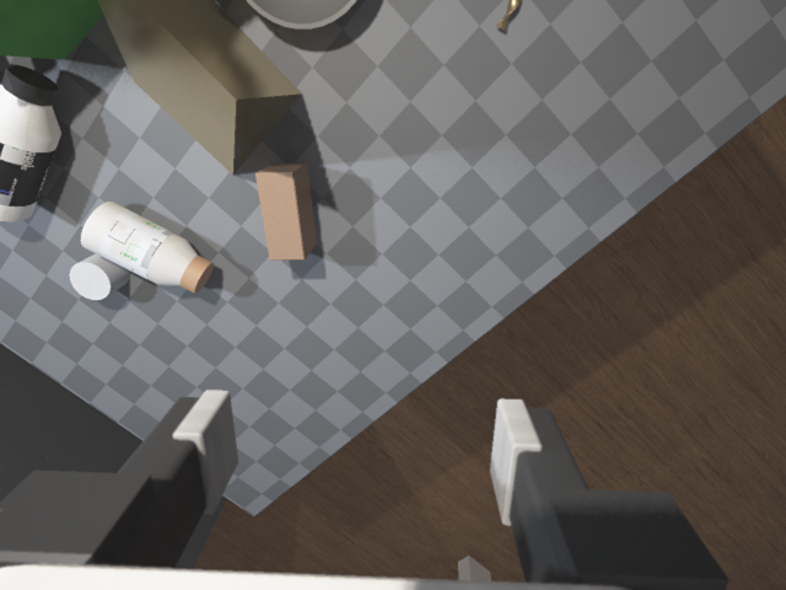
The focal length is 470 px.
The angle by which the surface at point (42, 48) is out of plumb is 0°.
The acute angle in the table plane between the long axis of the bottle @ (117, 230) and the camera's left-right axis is 29°.
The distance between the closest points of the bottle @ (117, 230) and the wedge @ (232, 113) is 68 mm.
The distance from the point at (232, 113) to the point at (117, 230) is 178 mm.
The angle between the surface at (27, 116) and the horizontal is 53°.
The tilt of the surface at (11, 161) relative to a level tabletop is 40°.
